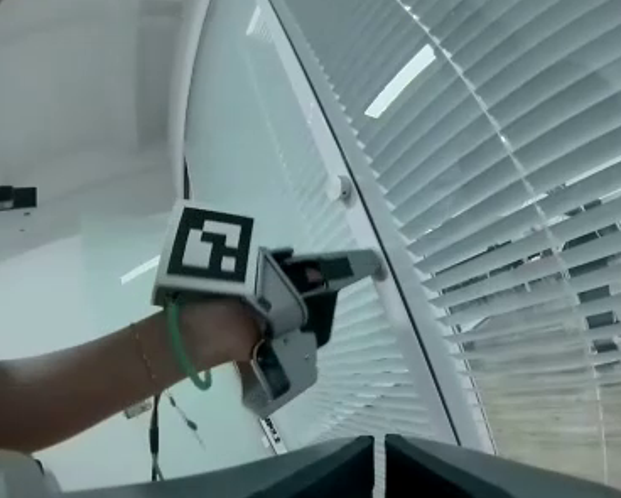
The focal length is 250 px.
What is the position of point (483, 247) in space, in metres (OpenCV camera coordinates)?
(0.157, -0.009, 0.203)

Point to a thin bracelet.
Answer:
[142,353]

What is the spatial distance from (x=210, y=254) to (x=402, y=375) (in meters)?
0.300

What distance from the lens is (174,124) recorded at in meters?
1.620

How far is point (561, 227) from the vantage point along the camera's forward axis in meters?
0.141

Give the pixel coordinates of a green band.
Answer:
[178, 346]

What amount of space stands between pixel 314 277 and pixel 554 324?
0.213 metres

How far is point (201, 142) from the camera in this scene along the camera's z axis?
118.0cm

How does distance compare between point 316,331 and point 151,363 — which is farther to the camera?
point 316,331

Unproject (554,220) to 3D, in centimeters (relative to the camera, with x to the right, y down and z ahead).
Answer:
(18.4, -3.5, 14.5)

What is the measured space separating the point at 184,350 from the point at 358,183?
252 millimetres

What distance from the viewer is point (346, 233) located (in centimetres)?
38.7

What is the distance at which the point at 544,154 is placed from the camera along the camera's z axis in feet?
0.488

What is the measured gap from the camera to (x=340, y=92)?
1.156 ft

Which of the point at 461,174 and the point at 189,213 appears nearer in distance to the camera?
the point at 189,213

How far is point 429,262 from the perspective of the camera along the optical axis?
25.9 centimetres

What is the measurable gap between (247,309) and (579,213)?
0.260 meters

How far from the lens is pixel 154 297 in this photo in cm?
16.9
